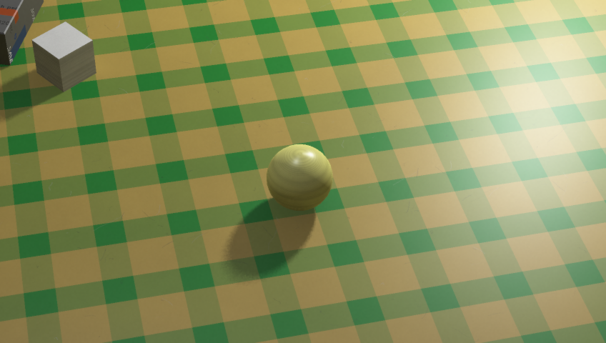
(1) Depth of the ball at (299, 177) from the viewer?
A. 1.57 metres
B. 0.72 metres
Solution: B.
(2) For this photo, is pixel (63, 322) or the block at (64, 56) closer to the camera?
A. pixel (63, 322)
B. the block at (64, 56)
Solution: A.
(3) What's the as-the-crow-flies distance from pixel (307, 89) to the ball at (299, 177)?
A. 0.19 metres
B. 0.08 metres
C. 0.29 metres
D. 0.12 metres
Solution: D.
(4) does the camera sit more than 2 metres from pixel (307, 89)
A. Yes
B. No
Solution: B.
